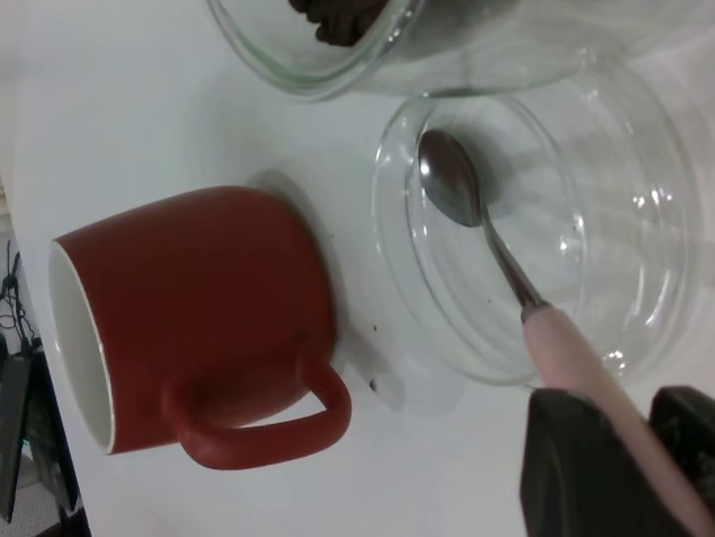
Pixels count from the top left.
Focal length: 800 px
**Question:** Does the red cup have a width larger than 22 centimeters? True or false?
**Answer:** false

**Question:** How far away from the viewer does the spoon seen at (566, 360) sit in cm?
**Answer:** The spoon seen at (566, 360) appears at a camera distance of 13.5 centimeters.

